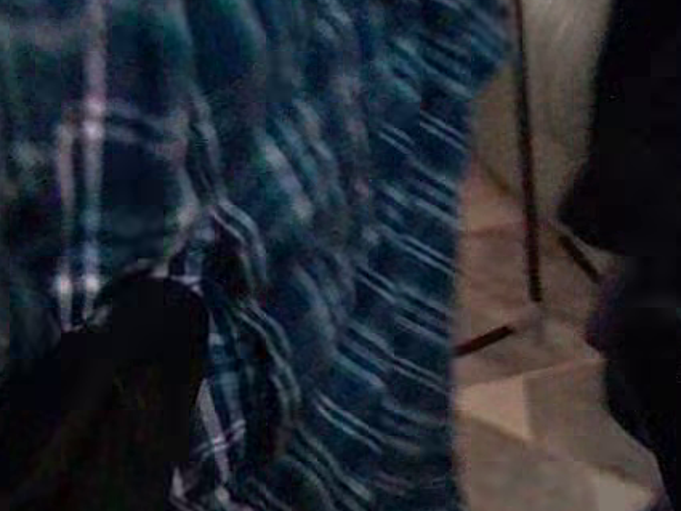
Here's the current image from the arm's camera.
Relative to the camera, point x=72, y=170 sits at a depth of 8.9 cm.
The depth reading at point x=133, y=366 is 7.1 cm.
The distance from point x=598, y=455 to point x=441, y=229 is 68.8 cm.
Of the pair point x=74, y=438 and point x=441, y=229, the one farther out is point x=441, y=229.
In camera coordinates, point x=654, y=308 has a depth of 8.7 cm.
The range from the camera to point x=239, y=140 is 11.3 cm.
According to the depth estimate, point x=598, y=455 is 75.3 cm from the camera.
